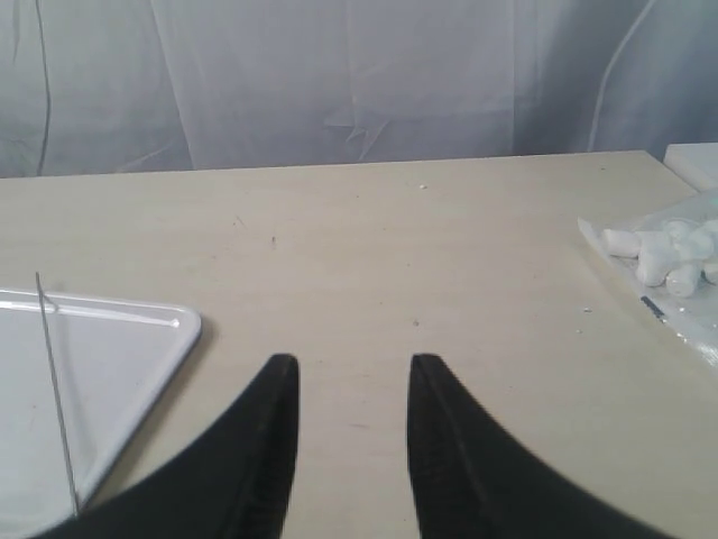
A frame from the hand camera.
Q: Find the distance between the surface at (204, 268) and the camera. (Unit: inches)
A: approximately 20 in
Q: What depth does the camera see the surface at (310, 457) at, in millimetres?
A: approximately 325 mm
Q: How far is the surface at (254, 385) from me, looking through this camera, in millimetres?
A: approximately 100 mm
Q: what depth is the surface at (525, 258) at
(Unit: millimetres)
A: approximately 497 mm
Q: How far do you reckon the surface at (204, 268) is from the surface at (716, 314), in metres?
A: approximately 0.42 m
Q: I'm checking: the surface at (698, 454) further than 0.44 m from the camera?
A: no
